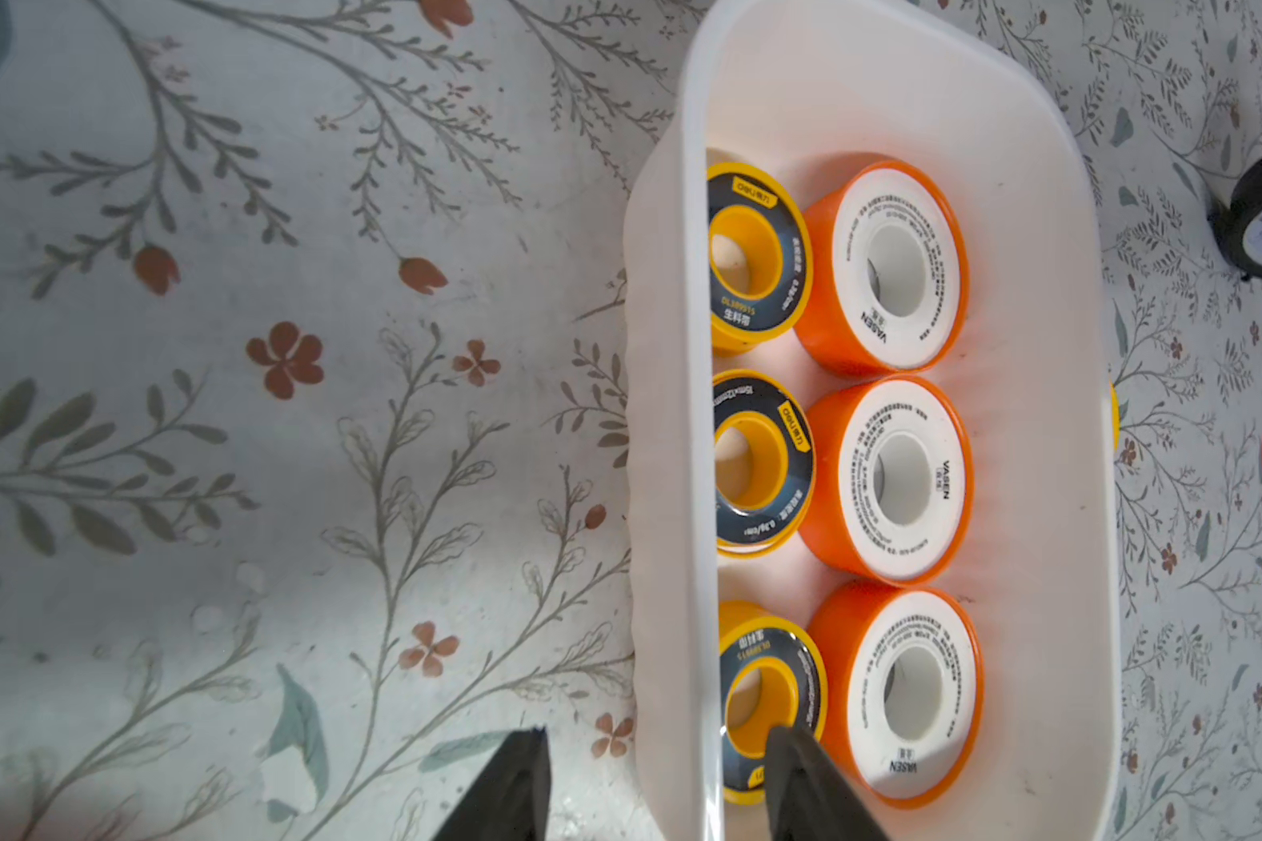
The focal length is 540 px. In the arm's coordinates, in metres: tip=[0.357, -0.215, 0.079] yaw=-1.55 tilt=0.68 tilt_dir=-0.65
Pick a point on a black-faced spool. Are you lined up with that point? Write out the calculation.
Black-faced spool: at (763, 699)
Going straight down, the gripper lands at: (563, 644)
Error right in the image ≈ 0.066 m
Error up in the image ≈ -0.023 m
Image right, in the arm's axes = (cos(yaw), sin(yaw)) = (cos(-1.55), sin(-1.55)) = (0.021, -1.000)
Image up, in the arm's axes = (-sin(yaw), cos(yaw)) = (1.000, 0.021)
Move = error right · image right + error up · image up = 0.066 · (0.021, -1.000) + (-0.023) · (1.000, 0.021) = (-0.022, -0.066) m
New position = tip + move = (0.357, -0.215) + (-0.022, -0.066) = (0.335, -0.281) m
Distance to move = √((-0.022)² + (-0.066)²) = 0.070 m
Lined up (within 0.02 m)? 0.070 ≥ 0.02, so no
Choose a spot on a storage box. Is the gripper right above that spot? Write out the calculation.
Storage box: at (1031, 475)
Going straight down, the gripper lands at: (563, 644)
Error right in the image ≈ 0.167 m
Error up in the image ≈ 0.047 m
Image right, in the arm's axes = (cos(yaw), sin(yaw)) = (cos(-1.55), sin(-1.55)) = (0.021, -1.000)
Image up, in the arm's axes = (-sin(yaw), cos(yaw)) = (1.000, 0.021)
Move = error right · image right + error up · image up = 0.167 · (0.021, -1.000) + 0.047 · (1.000, 0.021) = (0.051, -0.166) m
New position = tip + move = (0.357, -0.215) + (0.051, -0.166) = (0.408, -0.381) m
Distance to move = √(0.051² + (-0.166)²) = 0.174 m
Lined up (within 0.02 m)? 0.174 ≥ 0.02, so no
